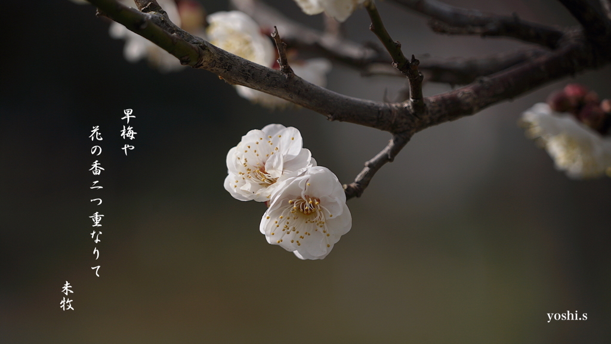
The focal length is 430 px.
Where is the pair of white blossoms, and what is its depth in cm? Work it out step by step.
Position in the image: (288, 192)
Endpoints: (244, 135), (332, 248)
Size in the image = √((332 − 244)² + (248 − 135)²) = 143 px
Actual size ≈ 3.9 cm
Distance = focal length × actual size ÷ size in the image = 430 × 3.9 ÷ 143 = 11.7 cm
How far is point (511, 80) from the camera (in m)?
0.150
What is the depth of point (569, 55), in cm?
16.3
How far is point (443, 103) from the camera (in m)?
0.132
